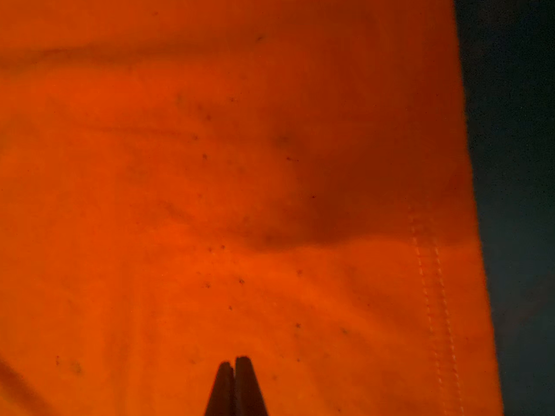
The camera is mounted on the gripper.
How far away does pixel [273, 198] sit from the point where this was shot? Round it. Around 12 centimetres
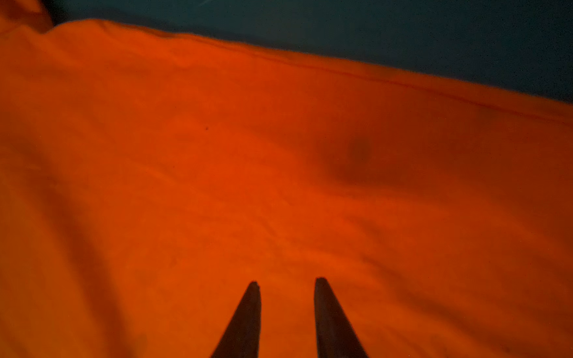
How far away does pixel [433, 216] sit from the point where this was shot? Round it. Around 13 centimetres
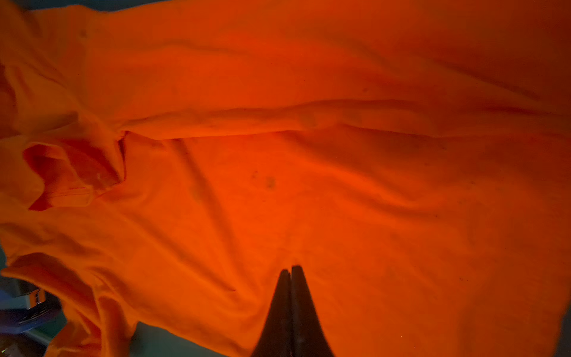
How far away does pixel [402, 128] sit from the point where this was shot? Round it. Around 15 centimetres
